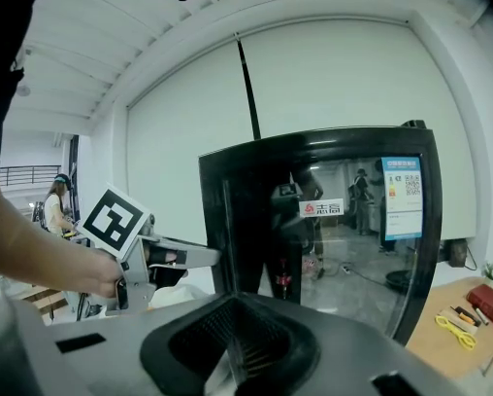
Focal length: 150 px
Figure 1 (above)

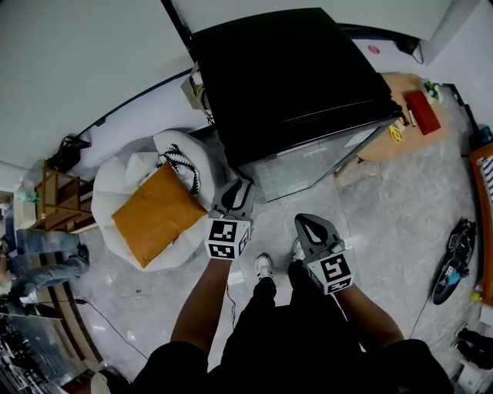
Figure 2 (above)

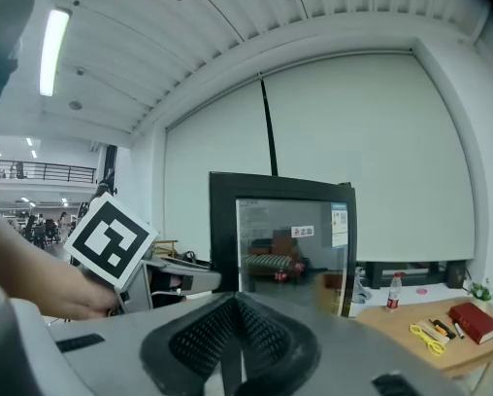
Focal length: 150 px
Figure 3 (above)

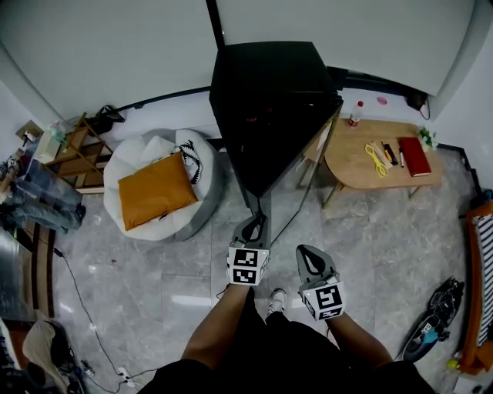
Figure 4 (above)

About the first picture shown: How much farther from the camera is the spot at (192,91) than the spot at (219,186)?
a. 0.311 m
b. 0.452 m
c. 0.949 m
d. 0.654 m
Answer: c
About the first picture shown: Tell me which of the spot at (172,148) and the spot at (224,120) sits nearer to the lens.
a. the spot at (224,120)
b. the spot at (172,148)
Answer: a
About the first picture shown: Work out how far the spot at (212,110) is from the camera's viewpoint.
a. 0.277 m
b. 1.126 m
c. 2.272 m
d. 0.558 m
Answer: b
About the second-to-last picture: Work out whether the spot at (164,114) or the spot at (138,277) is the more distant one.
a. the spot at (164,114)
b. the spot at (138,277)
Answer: a
